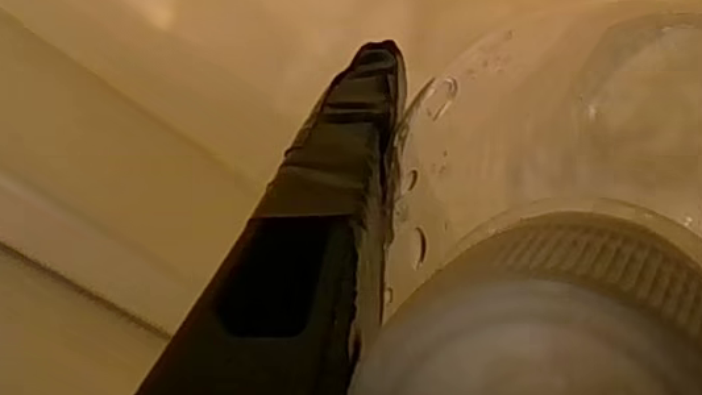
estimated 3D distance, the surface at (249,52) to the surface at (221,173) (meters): 0.033
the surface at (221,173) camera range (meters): 0.234
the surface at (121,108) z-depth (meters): 0.224
